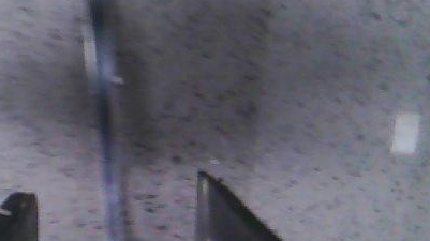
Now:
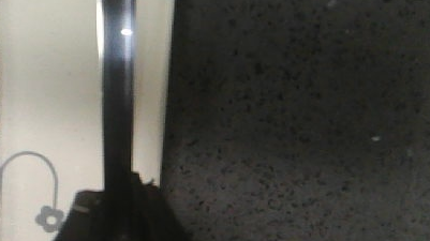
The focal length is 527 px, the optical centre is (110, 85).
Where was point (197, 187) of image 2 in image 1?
out of view
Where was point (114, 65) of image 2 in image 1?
moved
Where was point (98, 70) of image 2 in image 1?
out of view
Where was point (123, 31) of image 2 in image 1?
moved
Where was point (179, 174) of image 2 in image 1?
out of view
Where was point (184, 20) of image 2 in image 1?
out of view
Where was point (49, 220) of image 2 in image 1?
out of view
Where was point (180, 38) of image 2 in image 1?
out of view
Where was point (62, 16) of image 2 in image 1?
out of view
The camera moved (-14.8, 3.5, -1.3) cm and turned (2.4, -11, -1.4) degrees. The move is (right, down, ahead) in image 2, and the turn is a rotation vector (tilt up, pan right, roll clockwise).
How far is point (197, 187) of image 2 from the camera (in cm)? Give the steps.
Match in image 1: out of view, so can't triangulate
Depth ≈ 20.9 cm
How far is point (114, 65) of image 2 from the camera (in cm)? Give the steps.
Match in image 1: it moved, so can't triangulate
Depth ≈ 10.2 cm
